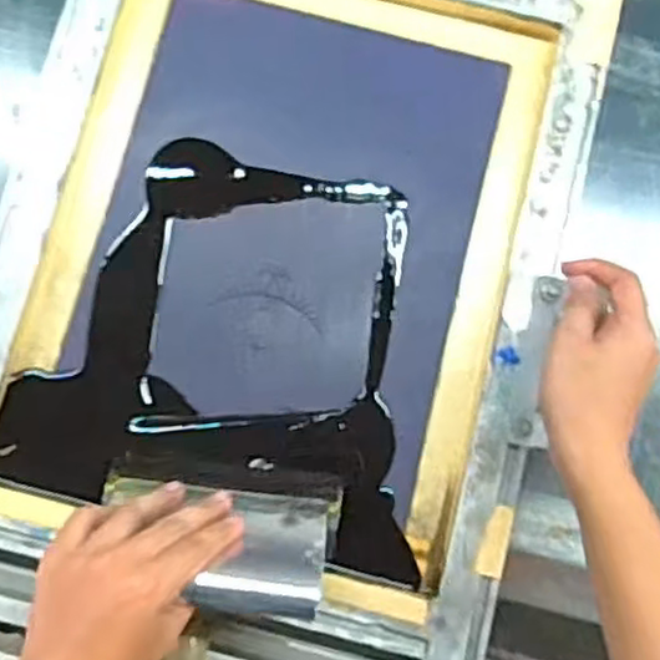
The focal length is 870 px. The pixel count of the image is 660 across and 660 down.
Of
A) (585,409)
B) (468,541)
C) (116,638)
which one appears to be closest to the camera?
(116,638)

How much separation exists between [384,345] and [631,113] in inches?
10.50

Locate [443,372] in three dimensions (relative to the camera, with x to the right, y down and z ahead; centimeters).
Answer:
(8.1, 3.0, 63.3)

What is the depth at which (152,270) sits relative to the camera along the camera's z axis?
0.63 m

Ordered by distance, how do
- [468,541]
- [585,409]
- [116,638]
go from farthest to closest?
1. [468,541]
2. [585,409]
3. [116,638]

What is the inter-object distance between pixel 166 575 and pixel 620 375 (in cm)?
29.0

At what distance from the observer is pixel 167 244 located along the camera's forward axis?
63.3cm

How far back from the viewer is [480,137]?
0.65 m

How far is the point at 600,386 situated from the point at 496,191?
188 mm

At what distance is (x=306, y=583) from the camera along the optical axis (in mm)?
514

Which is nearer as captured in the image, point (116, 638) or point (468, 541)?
point (116, 638)

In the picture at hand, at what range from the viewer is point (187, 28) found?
2.094 ft

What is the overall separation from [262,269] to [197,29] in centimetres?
18.7

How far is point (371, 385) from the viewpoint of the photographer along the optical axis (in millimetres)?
633

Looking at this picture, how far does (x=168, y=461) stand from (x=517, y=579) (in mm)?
265

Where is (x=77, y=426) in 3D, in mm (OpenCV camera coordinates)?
(-180, 68, 612)

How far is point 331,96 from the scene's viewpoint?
0.64 metres

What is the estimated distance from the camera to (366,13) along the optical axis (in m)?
0.64

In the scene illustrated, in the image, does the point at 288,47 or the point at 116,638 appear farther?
the point at 288,47

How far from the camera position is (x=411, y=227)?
64.6 centimetres

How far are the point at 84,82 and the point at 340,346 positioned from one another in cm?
27.2

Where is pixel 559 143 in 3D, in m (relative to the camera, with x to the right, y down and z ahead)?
(0.166, -0.136, 0.640)
